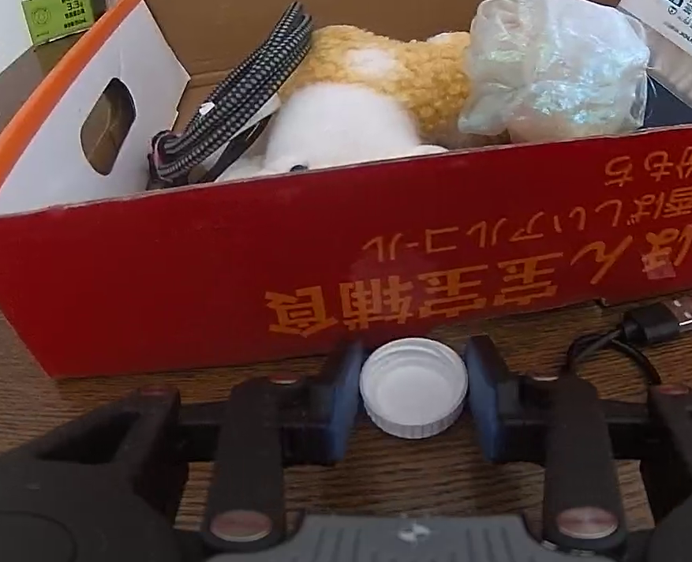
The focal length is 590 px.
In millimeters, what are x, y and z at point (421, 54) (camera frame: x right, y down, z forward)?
(28, -87, 213)

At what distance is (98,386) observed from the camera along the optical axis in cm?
18.5

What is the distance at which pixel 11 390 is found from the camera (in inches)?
7.45

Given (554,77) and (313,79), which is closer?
(554,77)

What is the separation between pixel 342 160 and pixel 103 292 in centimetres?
8.0

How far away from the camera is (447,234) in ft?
0.486

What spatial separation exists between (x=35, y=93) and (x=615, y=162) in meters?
0.202

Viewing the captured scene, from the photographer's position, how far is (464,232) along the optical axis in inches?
5.83

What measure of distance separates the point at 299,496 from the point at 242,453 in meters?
0.078

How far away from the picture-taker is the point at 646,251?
161mm

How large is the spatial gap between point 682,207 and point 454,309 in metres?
0.074

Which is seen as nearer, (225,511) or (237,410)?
(225,511)

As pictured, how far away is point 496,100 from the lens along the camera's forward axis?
0.176m

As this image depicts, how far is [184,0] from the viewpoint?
308 mm

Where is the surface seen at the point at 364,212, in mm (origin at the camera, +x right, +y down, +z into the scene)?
(4, -16, 141)

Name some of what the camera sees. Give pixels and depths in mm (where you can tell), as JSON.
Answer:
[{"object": "black USB cable", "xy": [650, 327]}, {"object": "crinkled plastic bag", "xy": [555, 67], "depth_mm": 161}, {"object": "braided cable", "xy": [240, 91]}, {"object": "plush toy", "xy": [369, 99], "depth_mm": 195}, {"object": "red cardboard box", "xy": [500, 264], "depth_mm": 158}, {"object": "white bottle cap", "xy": [413, 387], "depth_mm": 136}]

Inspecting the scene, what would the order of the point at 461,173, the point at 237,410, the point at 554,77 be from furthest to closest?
the point at 554,77 > the point at 461,173 > the point at 237,410

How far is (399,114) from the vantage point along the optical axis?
19.6 cm
